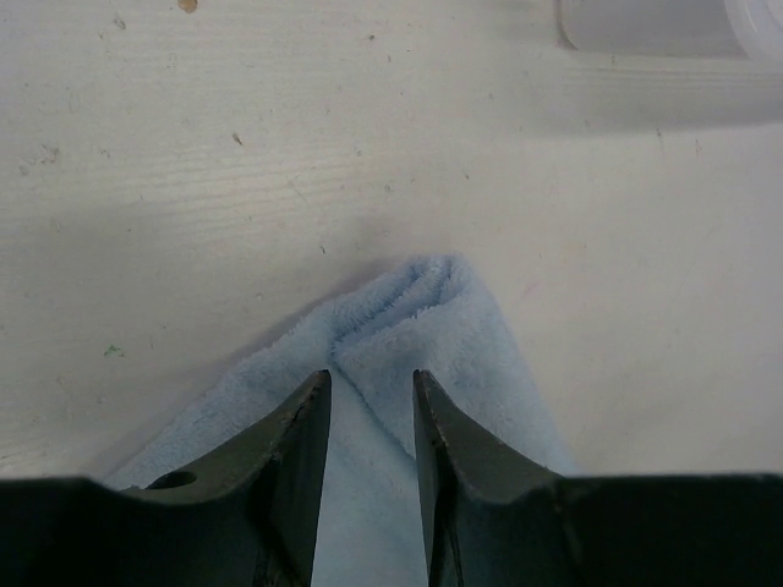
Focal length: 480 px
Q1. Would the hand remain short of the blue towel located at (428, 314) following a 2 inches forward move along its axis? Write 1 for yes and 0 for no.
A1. 0

